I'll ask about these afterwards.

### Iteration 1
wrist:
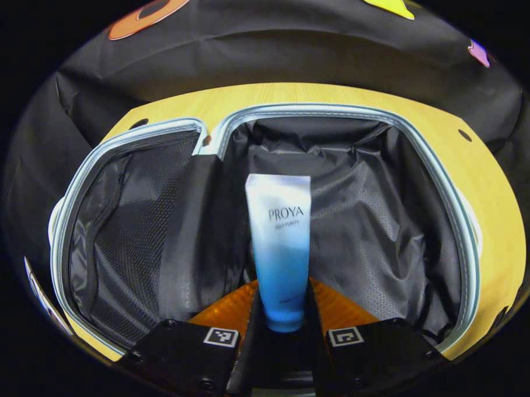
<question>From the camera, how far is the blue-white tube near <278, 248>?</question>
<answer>8.8 cm</answer>
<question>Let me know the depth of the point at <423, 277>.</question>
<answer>12.4 cm</answer>
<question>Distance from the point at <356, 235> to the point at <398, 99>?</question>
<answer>43.6 cm</answer>

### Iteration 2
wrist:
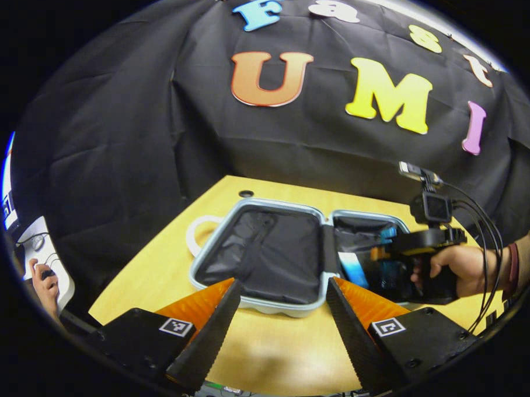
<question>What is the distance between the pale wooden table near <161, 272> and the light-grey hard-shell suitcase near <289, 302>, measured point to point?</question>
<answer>24.0 cm</answer>
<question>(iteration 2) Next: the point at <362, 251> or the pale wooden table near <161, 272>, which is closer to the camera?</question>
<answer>the pale wooden table near <161, 272></answer>
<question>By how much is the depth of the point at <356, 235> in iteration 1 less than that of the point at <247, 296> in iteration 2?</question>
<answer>6.4 cm</answer>
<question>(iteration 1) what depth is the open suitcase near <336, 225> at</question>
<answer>17.9 cm</answer>
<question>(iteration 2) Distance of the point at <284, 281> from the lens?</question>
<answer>26.5 cm</answer>
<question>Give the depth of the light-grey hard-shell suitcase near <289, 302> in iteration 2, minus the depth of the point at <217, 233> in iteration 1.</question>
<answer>9.3 cm</answer>
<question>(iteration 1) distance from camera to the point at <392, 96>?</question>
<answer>32.5 cm</answer>
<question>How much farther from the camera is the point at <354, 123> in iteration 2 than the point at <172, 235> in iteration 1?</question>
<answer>43.5 cm</answer>
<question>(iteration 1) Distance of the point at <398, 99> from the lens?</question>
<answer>31.9 cm</answer>
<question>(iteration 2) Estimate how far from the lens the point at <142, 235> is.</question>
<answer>71.3 cm</answer>
